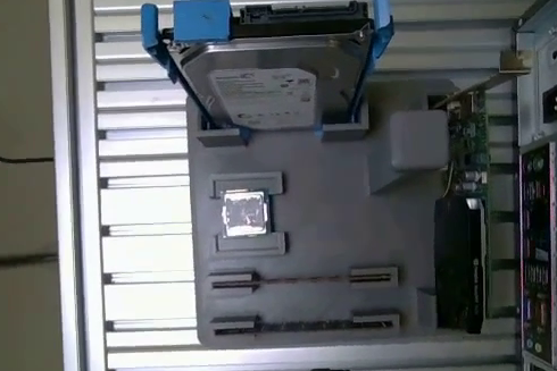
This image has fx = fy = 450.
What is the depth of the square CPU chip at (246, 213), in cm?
35.2
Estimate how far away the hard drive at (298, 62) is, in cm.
23.2
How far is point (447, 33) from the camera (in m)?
0.36
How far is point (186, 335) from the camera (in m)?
0.37
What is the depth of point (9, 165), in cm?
116.9
